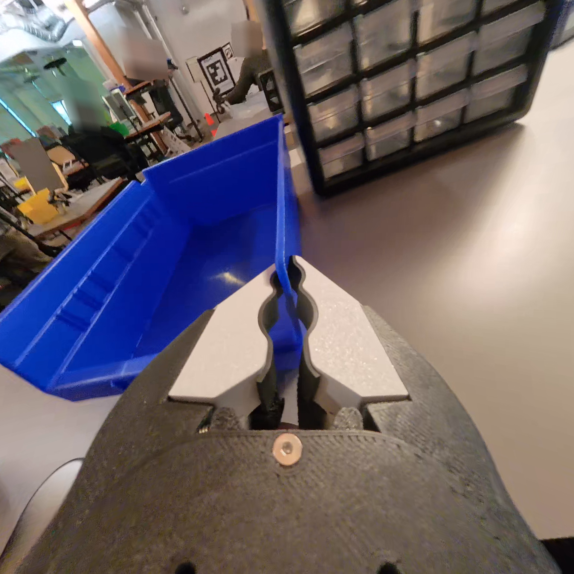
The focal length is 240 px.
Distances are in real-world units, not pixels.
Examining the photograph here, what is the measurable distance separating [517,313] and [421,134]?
248 millimetres

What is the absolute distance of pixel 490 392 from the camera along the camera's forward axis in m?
0.14

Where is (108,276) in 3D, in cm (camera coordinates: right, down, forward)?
(-17.9, -1.1, 24.2)

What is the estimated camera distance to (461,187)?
255 mm

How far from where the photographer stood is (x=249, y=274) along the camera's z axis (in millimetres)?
273

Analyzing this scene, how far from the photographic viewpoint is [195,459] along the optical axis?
4.9 cm

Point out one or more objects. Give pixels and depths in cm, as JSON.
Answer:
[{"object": "open blue plastic bin", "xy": [149, 279], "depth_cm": 28.6}, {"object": "pale grey table", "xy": [435, 279], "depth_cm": 19.4}]

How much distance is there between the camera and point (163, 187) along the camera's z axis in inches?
13.44

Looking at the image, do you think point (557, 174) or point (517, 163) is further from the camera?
point (517, 163)

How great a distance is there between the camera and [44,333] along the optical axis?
18.1 centimetres

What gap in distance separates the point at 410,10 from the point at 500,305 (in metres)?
0.27

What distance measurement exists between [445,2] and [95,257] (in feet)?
1.33

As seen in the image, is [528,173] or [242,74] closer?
[528,173]

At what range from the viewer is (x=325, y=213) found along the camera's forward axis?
0.31 metres

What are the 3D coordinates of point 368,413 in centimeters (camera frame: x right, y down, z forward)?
(2.1, 3.2, 6.1)

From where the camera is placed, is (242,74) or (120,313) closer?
(120,313)

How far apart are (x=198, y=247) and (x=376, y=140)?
27.2cm

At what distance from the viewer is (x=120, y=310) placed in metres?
0.24
